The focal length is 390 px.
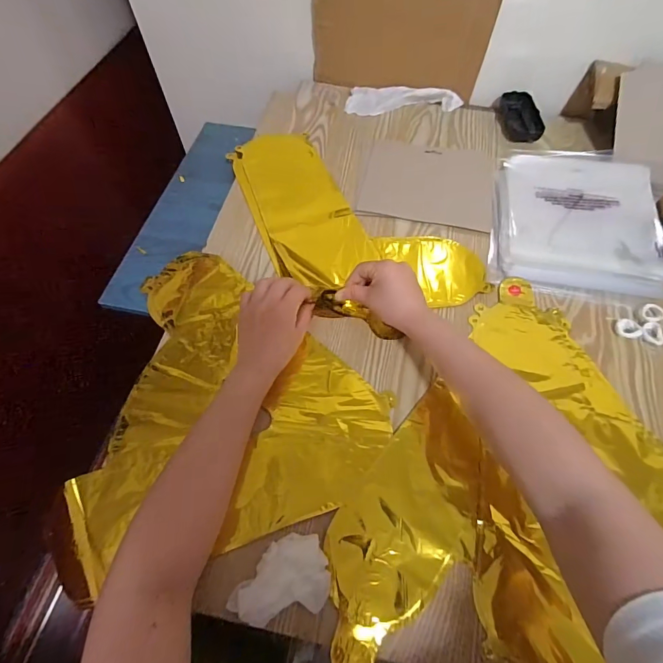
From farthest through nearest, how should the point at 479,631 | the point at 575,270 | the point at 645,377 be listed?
1. the point at 575,270
2. the point at 645,377
3. the point at 479,631

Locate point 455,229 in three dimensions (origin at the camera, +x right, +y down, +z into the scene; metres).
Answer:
(0.177, -0.146, 0.557)

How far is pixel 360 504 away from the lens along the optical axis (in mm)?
379

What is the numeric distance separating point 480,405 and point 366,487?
138 millimetres

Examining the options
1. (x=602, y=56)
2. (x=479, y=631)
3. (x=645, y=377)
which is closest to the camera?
(x=479, y=631)

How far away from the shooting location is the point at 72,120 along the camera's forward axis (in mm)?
811

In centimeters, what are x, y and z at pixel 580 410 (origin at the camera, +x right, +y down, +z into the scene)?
(27.5, 8.7, 43.1)

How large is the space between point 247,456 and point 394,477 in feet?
0.50

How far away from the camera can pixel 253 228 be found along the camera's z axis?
1.833 feet

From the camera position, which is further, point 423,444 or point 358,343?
point 358,343

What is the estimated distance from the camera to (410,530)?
0.37 metres

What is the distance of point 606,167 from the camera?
589 millimetres

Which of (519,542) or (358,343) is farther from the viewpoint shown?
(358,343)

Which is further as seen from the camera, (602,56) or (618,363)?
(602,56)

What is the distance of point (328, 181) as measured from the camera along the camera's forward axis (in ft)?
1.97

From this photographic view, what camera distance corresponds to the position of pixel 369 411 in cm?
42.6

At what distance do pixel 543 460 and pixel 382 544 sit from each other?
0.17 m

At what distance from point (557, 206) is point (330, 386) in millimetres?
430

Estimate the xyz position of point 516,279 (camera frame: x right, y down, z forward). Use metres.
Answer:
(0.241, -0.068, 0.509)

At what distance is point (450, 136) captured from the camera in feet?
2.16

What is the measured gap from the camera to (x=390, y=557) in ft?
1.18

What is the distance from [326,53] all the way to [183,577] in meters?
0.79

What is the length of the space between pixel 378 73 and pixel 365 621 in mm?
794
